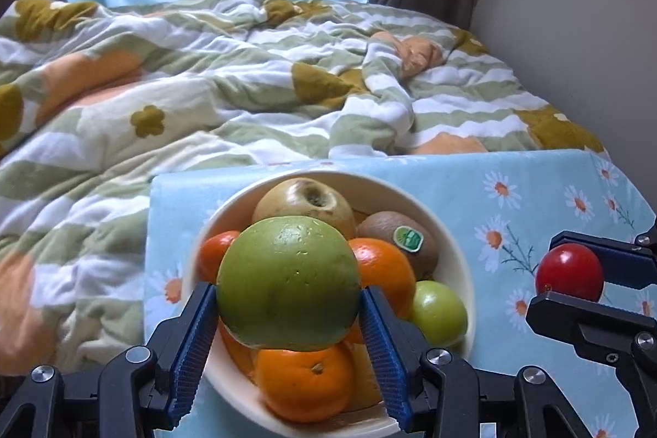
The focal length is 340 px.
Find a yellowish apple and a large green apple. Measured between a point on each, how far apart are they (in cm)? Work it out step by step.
Yellowish apple: at (303, 201), depth ≈ 20.9 cm
Large green apple: at (288, 282), depth ≈ 10.0 cm
Offset across the image ≈ 2.8 cm
Depth offset = 20.9 - 10.0 = 10.9 cm
Total distance = √(offset across the image² + depth offset²) = √(2.8² + 10.9²) = 11.3 cm
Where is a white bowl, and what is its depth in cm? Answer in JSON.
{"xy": [454, 247], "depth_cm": 23.1}
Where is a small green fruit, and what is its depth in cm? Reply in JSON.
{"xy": [439, 312], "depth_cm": 17.7}
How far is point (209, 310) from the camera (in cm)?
10.3
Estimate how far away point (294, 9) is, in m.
0.954
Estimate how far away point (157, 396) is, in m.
0.066
